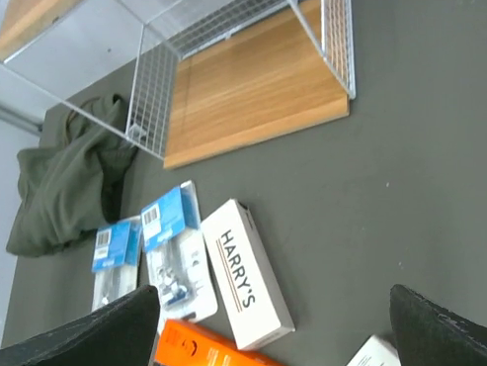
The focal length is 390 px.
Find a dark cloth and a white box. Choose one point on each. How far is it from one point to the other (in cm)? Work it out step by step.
Dark cloth: pixel (71, 181), depth ≈ 55.9 cm
White box: pixel (258, 313), depth ≈ 40.1 cm
Offset in the image plane ≈ 32.5 cm
Depth offset = 55.9 - 40.1 = 15.8 cm
Straight-line distance = √(offset in the image plane² + depth offset²) = √(32.5² + 15.8²) = 36.1 cm
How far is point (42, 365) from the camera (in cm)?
7.6
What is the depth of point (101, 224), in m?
0.587
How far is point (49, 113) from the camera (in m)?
0.858
